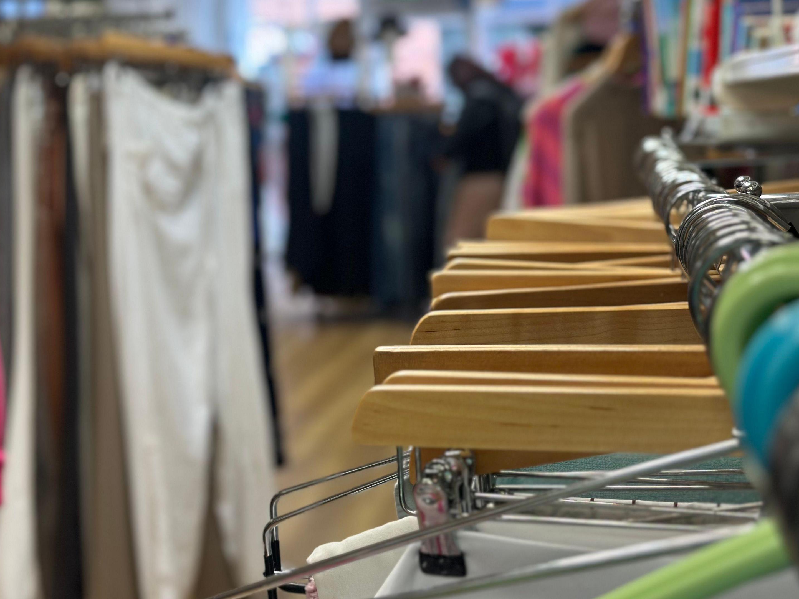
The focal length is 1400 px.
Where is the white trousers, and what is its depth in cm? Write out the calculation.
Location: (184, 328)
Edge pixels: (163, 94), (189, 593)
Size in the image = √((189 − 163)² + (593 − 94)²) = 500 px
Physical size ≈ 92.6 cm
Distance = focal length × physical size ÷ size in the image = 1400 × 92.6 ÷ 500 = 259.3 cm
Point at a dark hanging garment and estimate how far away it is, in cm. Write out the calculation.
Location: (259, 285)
Edge pixels: (249, 89), (278, 464)
Size in the image = √((278 − 249)² + (464 − 89)²) = 376 px
Physical size ≈ 83.2 cm
Distance = focal length × physical size ÷ size in the image = 1400 × 83.2 ÷ 376 = 309.8 cm
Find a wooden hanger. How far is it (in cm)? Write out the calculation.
Location: (543, 417)
Edge pixels: (355, 417), (732, 420)
Size in the image = √((732 − 355)² + (420 − 417)²) = 377 px
Physical size ≈ 27.4 cm
Distance = focal length × physical size ÷ size in the image = 1400 × 27.4 ÷ 377 = 101.8 cm
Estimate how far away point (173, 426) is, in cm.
255.2
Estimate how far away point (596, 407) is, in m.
1.014
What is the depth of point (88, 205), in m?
2.409
